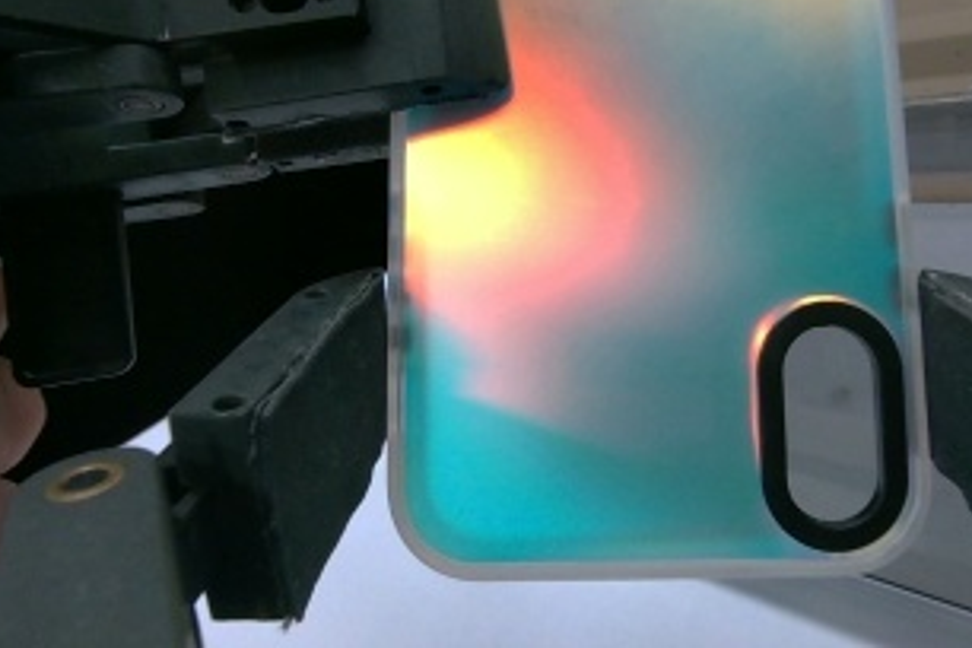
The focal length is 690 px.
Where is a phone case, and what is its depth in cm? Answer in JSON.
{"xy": [649, 211], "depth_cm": 9.7}
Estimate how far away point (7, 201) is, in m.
0.11
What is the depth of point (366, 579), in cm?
27.5
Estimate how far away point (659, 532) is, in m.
0.09
